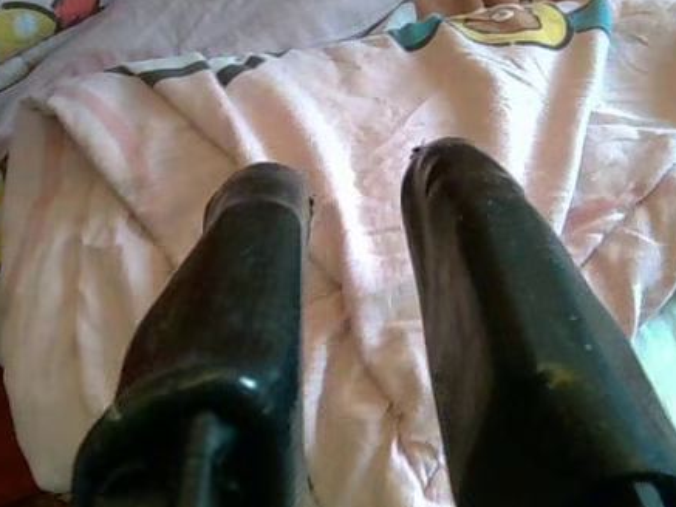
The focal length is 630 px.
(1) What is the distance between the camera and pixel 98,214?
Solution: 30.6 centimeters
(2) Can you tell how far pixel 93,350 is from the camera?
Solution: 28.9 centimeters
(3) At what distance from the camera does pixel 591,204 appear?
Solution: 29.7 centimeters
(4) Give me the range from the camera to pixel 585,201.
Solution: 29.8 centimeters
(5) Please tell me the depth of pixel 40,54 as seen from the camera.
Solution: 38.8 centimeters
